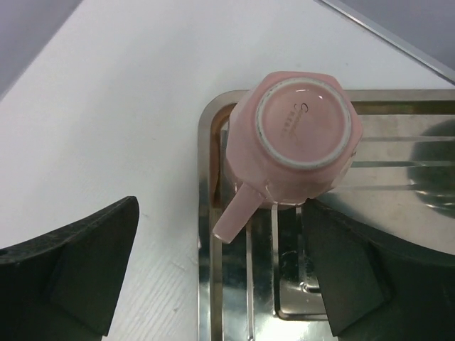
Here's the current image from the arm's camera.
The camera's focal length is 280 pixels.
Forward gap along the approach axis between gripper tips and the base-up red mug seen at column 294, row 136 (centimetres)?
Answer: 1.9
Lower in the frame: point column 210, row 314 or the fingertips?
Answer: Point column 210, row 314
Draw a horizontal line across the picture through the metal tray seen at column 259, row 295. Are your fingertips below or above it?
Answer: Above
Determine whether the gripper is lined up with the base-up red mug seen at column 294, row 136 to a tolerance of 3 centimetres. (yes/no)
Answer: No
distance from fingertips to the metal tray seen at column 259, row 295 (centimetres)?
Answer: 12.4
